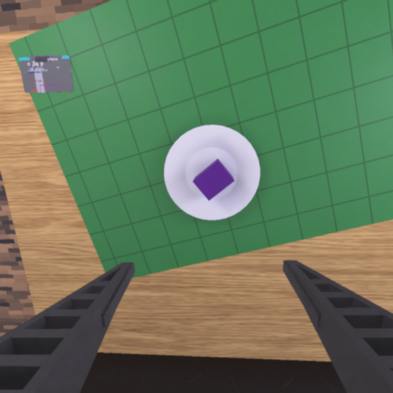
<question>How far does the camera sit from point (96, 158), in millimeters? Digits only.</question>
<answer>415</answer>
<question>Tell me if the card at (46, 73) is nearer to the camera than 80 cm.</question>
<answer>Yes.</answer>
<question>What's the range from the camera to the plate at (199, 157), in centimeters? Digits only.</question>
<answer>39.6</answer>
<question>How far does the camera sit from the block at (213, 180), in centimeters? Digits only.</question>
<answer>36.2</answer>
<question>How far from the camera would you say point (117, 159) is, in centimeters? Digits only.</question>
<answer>41.2</answer>
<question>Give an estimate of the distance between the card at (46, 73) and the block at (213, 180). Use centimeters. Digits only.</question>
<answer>32.2</answer>
